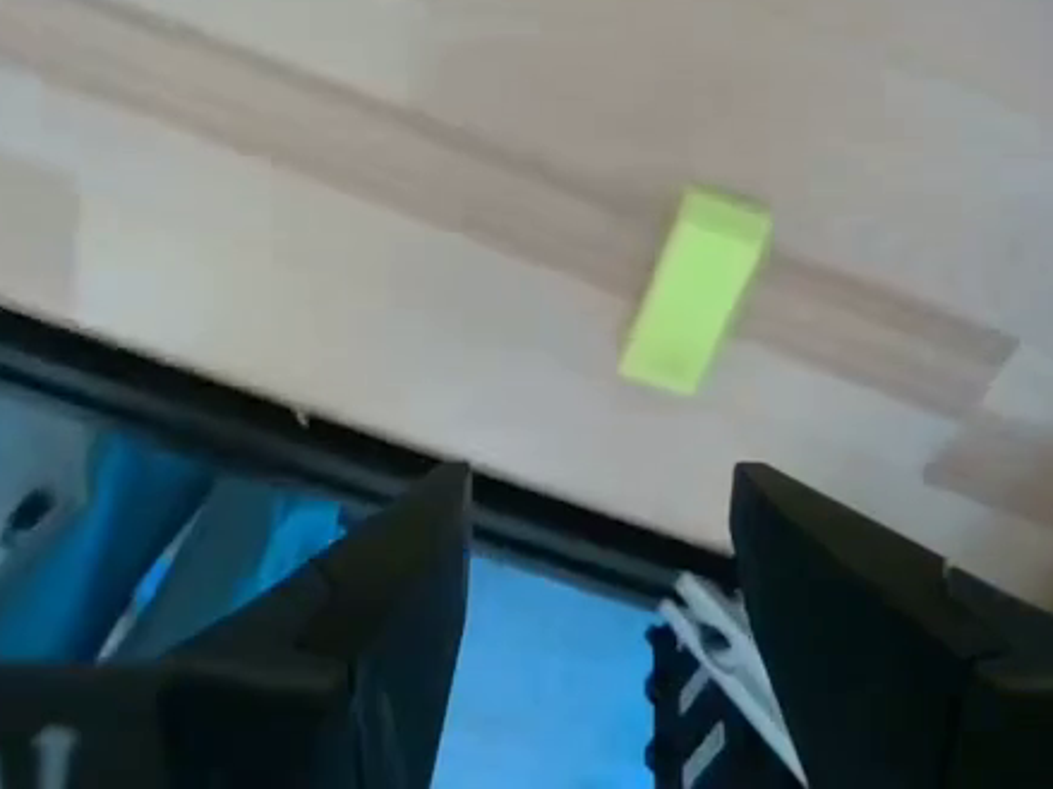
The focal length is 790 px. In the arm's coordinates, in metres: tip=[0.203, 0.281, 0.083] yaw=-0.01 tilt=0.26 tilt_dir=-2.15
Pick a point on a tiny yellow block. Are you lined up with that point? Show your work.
Tiny yellow block: at (694, 291)
Where the gripper would land: (633, 231)
Offset right in the picture ≈ 0.015 m
Offset up in the picture ≈ -0.011 m
Picture right, in the arm's axes = (cos(yaw), sin(yaw)) = (cos(-0.01), sin(-0.01)) = (1.000, -0.010)
Picture up, in the arm's axes = (-sin(yaw), cos(yaw)) = (0.010, 1.000)
Move = offset right × picture right + offset up × picture up = 0.015 × (1.000, -0.010) + (-0.011) × (0.010, 1.000) = (0.015, -0.011) m
New position = tip + move = (0.203, 0.281) + (0.015, -0.011) = (0.218, 0.270) m
Length of the move = √(0.015² + (-0.011)²) = 0.019 m
Lined up (within 0.02 m)? 0.019 < 0.02, so yes
